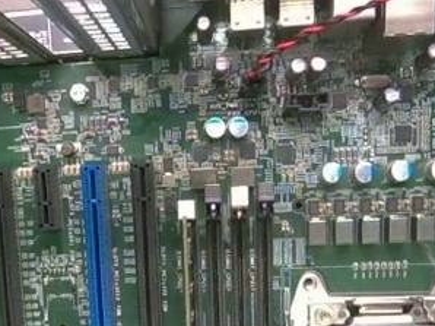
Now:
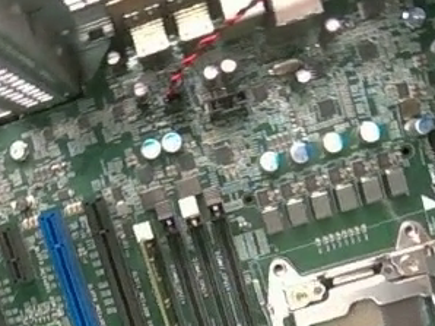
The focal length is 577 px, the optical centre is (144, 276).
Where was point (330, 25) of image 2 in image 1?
[433, 50]
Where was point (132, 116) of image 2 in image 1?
[204, 89]
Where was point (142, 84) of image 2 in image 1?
[225, 58]
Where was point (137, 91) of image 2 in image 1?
[219, 64]
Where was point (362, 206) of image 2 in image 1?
[410, 242]
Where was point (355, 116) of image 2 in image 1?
[429, 150]
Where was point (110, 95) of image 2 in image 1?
[187, 62]
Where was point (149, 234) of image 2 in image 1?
[192, 214]
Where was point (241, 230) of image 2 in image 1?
[282, 234]
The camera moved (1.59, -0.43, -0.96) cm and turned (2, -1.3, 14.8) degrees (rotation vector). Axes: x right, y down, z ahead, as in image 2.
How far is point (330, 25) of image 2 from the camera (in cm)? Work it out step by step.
Match in image 1: (433, 50)
Lens distortion: small
Corrected for the turn = (433, 50) rotated by (-2, 1.3, -14.8) degrees = (380, 3)
Shift in x = 380 - 330 = 50 px
Pixels from centre = 380 - 144 = 236 px
Depth = (focal length · move right - pixels from centre · move ahead) / shift = (577 · 1.59 - 236 · (-0.96)) / 50 = (917.43 - (-226.56)) / 50 = 1143.99 / 50 = 22.9 cm
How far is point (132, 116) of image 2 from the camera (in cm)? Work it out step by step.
Match in image 1: (204, 89)
Lens distortion: small
Corrected for the turn = (204, 89) rotated by (-2, 1.3, -14.8) degrees = (170, 100)
Shift in x = 170 - 132 = 38 px
Pixels from centre = 170 - 144 = 26 px
Depth = (focal length · move right - pixels from centre · move ahead) / shift = (577 · 1.59 - 26 · (-0.96)) / 38 = (917.43 - (-24.96)) / 38 = 942.39 / 38 = 24.8 cm
